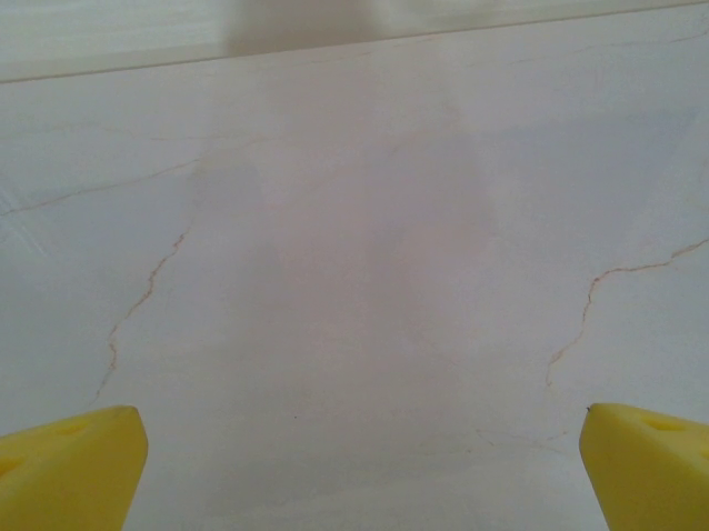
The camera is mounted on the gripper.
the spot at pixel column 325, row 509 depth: 14.6 cm
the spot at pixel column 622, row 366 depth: 17.4 cm
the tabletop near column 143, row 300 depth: 21.0 cm
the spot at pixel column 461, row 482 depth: 14.9 cm
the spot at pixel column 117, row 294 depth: 21.3 cm
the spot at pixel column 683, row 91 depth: 30.9 cm
